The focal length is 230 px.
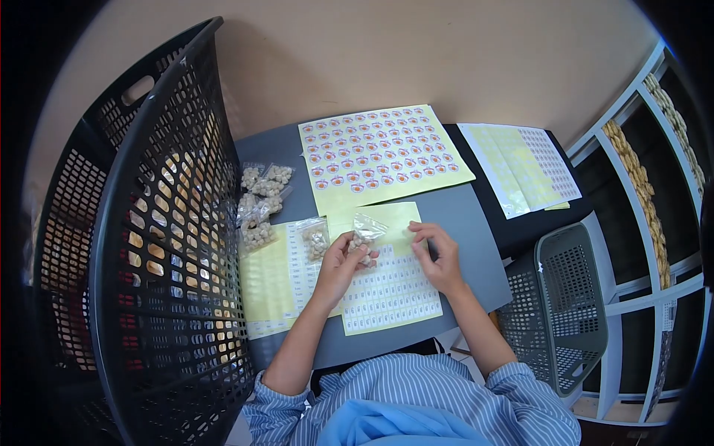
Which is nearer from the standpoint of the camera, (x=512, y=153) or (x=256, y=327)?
(x=256, y=327)

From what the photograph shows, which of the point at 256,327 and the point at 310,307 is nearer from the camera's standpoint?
the point at 310,307

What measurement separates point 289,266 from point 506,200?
1.772 feet

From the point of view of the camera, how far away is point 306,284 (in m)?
0.35

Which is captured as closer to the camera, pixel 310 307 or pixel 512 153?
pixel 310 307

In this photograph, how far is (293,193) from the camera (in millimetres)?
409

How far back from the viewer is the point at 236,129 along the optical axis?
0.41 m

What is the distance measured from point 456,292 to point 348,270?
0.17 meters

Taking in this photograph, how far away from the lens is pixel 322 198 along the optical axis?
1.316 ft

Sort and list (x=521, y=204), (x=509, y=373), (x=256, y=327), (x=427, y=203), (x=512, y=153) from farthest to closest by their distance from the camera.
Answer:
(x=512, y=153) > (x=521, y=204) > (x=427, y=203) > (x=256, y=327) > (x=509, y=373)

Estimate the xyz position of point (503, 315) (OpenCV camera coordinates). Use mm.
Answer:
(521, 313, 743)

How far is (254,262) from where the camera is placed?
35.9 centimetres

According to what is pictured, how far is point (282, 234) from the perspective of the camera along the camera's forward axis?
1.242ft

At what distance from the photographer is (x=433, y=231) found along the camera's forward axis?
1.080 ft

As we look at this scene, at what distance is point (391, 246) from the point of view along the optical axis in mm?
385

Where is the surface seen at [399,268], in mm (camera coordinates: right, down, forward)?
(49, 56, 376)

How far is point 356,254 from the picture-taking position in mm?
308

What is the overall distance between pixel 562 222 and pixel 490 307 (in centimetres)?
49.5

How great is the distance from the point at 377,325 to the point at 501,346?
0.696 ft

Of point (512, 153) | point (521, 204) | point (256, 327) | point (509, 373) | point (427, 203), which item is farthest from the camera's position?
point (512, 153)

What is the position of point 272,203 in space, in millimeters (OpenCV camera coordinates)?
(-169, -55, 373)

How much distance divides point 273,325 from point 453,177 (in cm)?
43.8

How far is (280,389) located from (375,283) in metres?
0.23
